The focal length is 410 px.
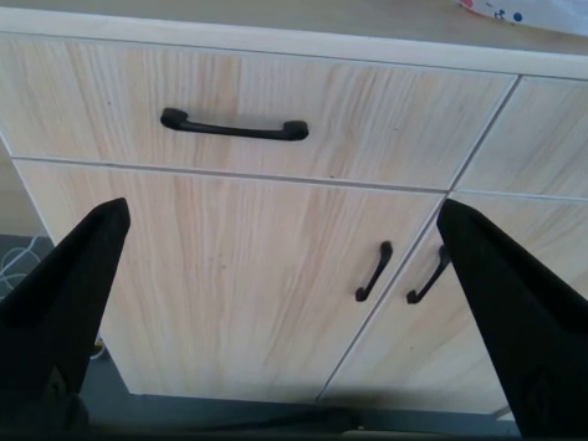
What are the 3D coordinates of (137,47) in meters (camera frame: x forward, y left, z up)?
(0.318, 0.126, 0.140)

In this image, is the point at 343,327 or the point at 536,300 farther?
the point at 343,327

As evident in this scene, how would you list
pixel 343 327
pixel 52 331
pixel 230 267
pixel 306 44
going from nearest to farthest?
pixel 52 331 < pixel 306 44 < pixel 230 267 < pixel 343 327

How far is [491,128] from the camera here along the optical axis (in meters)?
0.41

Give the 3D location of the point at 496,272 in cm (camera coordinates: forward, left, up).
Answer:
(10.1, -4.8, -1.2)

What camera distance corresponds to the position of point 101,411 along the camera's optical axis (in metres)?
0.94

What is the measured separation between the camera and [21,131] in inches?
14.36

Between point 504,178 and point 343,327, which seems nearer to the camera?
point 504,178

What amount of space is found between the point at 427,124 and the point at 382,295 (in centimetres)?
30.0

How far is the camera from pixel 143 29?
12.15 inches

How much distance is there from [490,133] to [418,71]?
10.8cm

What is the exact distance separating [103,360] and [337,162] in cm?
89.4

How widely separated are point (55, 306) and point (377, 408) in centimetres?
111.6

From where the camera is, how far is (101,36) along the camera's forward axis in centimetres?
30.9

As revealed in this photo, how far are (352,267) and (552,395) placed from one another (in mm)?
484

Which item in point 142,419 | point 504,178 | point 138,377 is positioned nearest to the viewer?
point 504,178

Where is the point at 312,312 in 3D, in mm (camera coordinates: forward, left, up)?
(652, -29, -146)

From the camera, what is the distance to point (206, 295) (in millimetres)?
595

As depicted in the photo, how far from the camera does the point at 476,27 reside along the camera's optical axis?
0.36 meters

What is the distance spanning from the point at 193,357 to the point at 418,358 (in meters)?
0.44

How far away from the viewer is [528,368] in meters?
0.09

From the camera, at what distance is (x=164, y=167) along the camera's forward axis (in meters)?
0.41

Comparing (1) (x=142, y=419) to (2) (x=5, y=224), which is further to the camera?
(2) (x=5, y=224)
